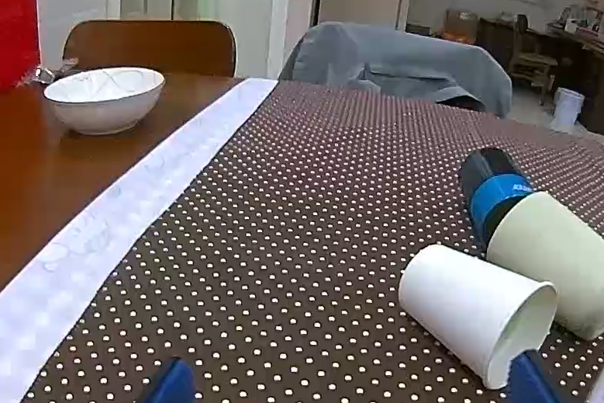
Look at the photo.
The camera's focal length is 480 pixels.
<question>For grasp planning: is the width of the white paper cup at (x=473, y=321) more than 1 inch? True or false?</question>
<answer>true</answer>
<question>To get to the blue-capped bottle, does the pale green cup at (x=558, y=262) need to travel up or down in the frame?</question>
<answer>up</answer>
<question>Would moving the blue-capped bottle left or right bring it to the horizontal centre of the image?</question>
<answer>left</answer>
<question>Looking at the white paper cup at (x=473, y=321), would the blue-capped bottle have to come closer to the camera or go farther from it to end up there?</question>
<answer>closer</answer>
<question>Moving the blue-capped bottle toward the white paper cup at (x=473, y=321): up or down, as seen in the picture?</question>
<answer>down</answer>
